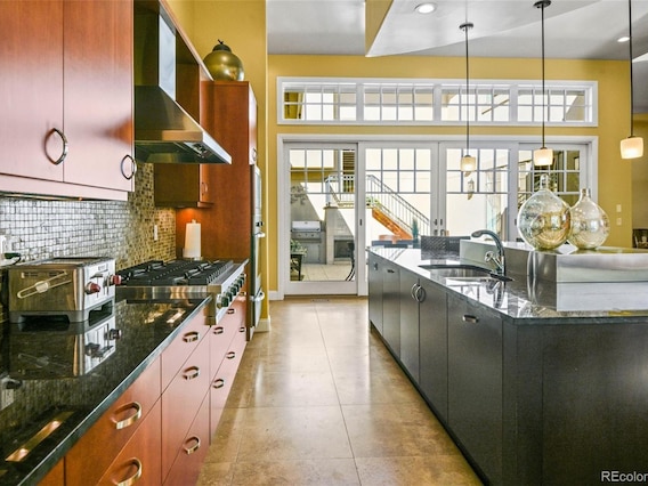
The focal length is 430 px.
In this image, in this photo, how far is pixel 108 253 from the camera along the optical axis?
2378 mm

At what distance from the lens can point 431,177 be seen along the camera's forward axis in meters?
6.73

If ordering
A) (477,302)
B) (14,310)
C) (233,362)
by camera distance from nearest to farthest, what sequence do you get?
(14,310), (477,302), (233,362)

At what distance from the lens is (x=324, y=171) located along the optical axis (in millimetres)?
6609

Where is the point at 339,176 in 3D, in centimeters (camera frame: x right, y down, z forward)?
(23, -103, 664)

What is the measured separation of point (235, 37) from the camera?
4.52 m

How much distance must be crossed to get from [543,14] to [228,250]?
3.48m

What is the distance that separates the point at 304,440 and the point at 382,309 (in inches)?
70.9

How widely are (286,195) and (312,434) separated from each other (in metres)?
4.47

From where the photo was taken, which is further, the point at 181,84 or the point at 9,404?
the point at 181,84

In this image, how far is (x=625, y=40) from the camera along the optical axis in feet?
19.7

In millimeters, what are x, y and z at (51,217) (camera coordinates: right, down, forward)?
(-1162, -110, 1801)

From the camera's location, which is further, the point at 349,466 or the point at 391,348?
the point at 391,348

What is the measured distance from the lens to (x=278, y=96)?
6388mm

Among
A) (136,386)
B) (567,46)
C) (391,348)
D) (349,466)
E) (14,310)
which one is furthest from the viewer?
(567,46)

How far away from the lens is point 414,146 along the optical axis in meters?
6.67

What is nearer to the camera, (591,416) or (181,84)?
(591,416)

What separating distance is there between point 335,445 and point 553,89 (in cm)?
661

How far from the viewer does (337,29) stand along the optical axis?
5.52 m

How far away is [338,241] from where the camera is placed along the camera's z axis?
675 centimetres

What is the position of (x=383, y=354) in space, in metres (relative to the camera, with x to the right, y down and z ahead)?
(0.53, 1.00, 3.87)

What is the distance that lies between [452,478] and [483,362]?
653mm

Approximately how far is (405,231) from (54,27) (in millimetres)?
6021
